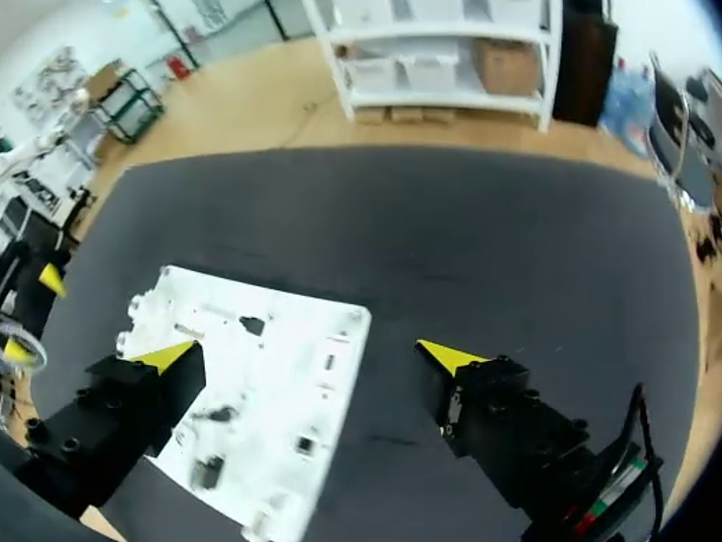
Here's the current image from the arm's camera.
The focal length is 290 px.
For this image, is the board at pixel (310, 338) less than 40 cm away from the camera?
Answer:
Yes
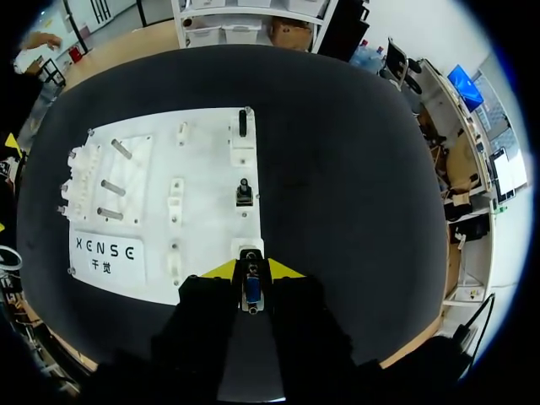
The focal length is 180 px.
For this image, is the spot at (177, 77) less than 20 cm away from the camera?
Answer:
No
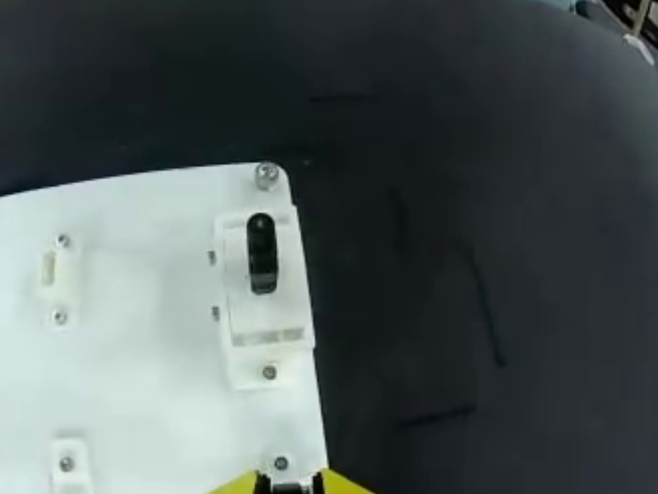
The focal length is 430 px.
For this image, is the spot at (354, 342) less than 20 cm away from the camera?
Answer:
Yes
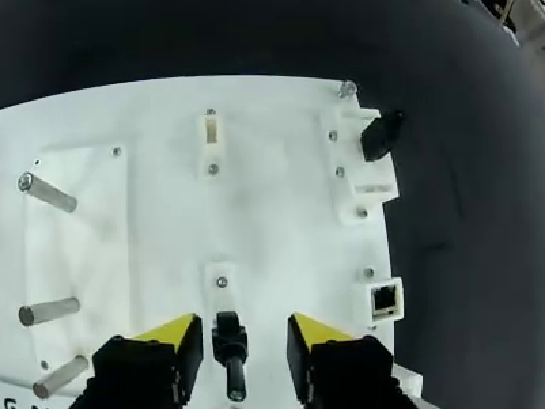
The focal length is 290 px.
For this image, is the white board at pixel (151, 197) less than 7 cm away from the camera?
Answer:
No
